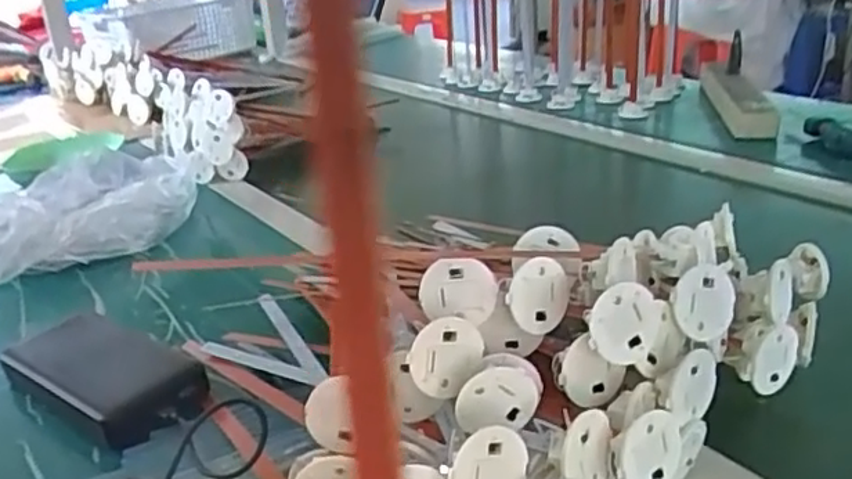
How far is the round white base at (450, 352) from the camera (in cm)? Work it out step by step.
Endpoints: (445, 316), (445, 399)
Actual size ≈ 3.9 cm
Size in the image = 399 − 316 = 83 px
Focal length ≈ 810 px
Depth = focal length × actual size / size in the image = 810 × 3.9 / 83 = 38.1 cm
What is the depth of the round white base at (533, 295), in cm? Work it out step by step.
Endpoints: (537, 256), (537, 335)
Actual size ≈ 4.0 cm
Size in the image = 335 − 256 = 79 px
Depth = focal length × actual size / size in the image = 810 × 4.0 / 79 = 41.0 cm
